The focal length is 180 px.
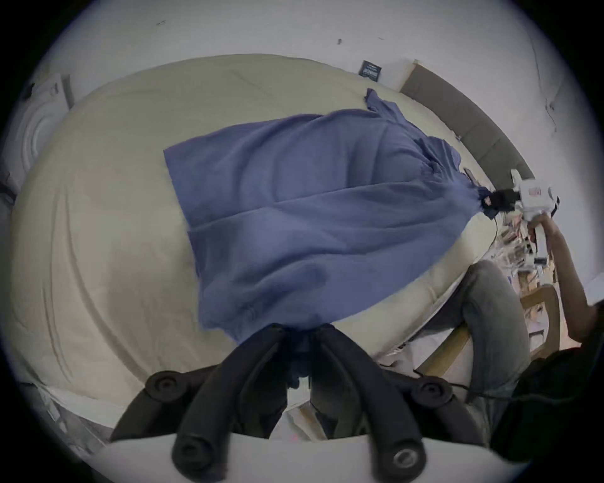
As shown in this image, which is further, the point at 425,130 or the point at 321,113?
the point at 425,130

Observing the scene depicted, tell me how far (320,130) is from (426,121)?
76.9cm

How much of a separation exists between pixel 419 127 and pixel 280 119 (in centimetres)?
59.0

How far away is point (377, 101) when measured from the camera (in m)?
0.374

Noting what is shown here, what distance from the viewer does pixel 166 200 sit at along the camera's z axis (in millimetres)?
134

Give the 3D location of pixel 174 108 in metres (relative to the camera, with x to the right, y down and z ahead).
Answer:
(-0.209, -0.218, 0.186)

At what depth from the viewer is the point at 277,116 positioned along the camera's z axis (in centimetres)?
22.8

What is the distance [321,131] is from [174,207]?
0.715 feet

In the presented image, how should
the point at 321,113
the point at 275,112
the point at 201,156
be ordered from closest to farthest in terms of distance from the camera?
the point at 201,156, the point at 275,112, the point at 321,113

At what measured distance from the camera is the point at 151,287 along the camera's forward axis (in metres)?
0.106

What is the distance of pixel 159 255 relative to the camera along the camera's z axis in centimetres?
11.7

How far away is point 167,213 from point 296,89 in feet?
1.250

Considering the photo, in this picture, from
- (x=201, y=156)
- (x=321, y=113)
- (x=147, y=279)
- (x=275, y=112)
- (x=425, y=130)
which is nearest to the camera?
(x=147, y=279)

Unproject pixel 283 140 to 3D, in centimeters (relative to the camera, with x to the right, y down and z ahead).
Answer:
(-2.4, -13.2, 20.7)

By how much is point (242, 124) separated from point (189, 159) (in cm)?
8.8

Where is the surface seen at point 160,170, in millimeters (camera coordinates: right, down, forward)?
(-151, -76, 141)

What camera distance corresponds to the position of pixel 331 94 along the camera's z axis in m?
0.344

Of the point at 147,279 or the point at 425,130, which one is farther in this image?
the point at 425,130

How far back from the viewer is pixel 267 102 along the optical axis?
0.797ft

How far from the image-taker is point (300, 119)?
0.230m

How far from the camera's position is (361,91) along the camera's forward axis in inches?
18.39

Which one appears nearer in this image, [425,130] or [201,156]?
[201,156]
